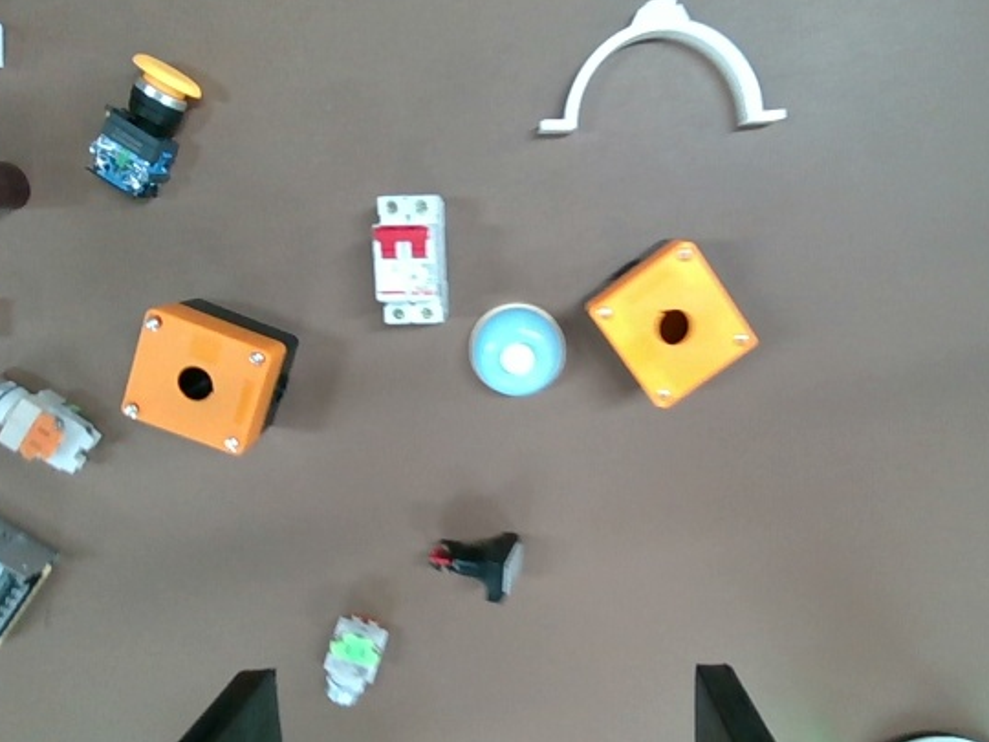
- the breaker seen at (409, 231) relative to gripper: left: 58 mm, then up: 140 mm, then forward: 262 mm
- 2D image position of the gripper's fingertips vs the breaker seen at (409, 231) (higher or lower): lower
